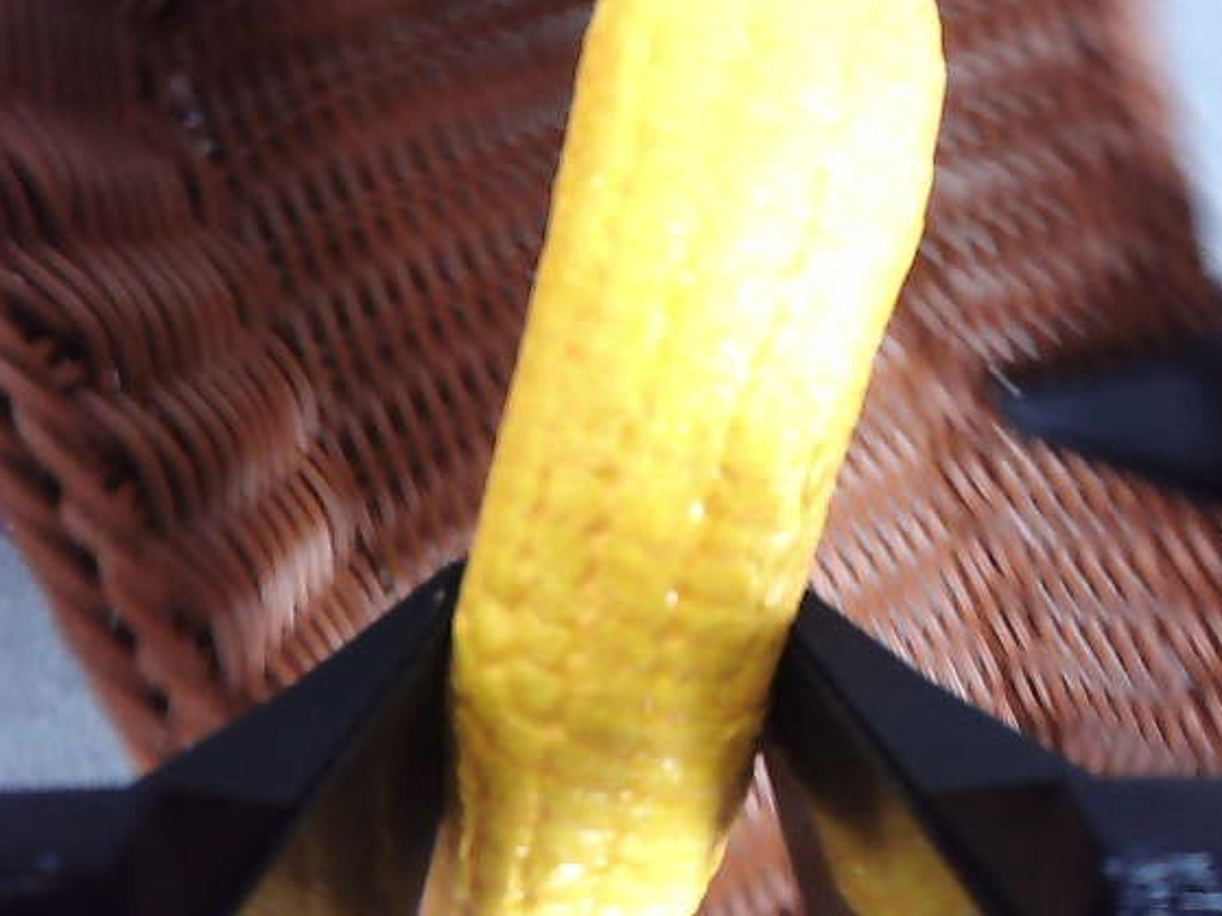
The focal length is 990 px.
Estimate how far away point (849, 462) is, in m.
0.23
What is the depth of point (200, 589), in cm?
18.3
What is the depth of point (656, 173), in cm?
10.2
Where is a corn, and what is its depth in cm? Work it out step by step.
Position in the image: (744, 182)
Edge pixels: (516, 376), (844, 450)
Span in pixels = √((844 − 516)² + (450 − 376)²) = 336 px
Actual span ≈ 3.7 cm
Distance from the camera = focal length × actual span / span in pixels = 990 × 3.7 / 336 = 10.9 cm
